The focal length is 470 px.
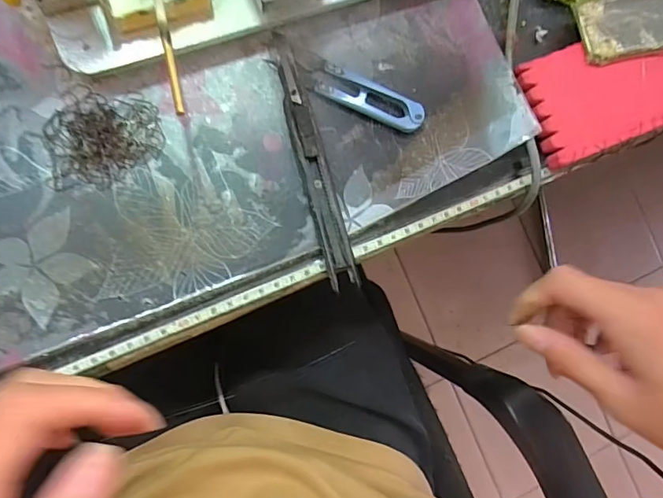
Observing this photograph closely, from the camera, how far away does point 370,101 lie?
303 millimetres

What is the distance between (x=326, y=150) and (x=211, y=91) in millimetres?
78

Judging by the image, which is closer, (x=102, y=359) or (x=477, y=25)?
(x=102, y=359)

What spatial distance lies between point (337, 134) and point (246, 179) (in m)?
0.065

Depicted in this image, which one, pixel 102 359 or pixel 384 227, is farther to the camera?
pixel 384 227

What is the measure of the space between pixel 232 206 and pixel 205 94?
0.070 m

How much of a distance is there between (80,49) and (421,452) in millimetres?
412

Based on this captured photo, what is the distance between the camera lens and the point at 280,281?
0.282 metres

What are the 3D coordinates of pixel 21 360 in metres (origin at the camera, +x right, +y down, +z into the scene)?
(-0.168, 0.060, 0.246)

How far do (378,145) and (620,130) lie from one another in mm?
166

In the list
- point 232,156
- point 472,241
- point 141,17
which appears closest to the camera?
point 141,17

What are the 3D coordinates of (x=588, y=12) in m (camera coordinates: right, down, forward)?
(0.172, -0.158, 0.322)

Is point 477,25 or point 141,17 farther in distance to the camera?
point 477,25

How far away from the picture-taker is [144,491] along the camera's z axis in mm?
311

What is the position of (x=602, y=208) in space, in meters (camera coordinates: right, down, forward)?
(0.632, -0.095, 1.112)

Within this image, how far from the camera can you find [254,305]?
27.9 centimetres

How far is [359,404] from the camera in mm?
392

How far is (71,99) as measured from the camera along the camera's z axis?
0.265 m

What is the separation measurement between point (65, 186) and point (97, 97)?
55mm

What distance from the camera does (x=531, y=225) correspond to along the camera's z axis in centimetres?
103.9

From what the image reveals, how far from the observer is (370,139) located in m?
0.300

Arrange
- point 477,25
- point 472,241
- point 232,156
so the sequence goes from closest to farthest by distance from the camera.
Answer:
point 232,156
point 477,25
point 472,241

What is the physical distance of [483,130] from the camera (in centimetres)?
31.3
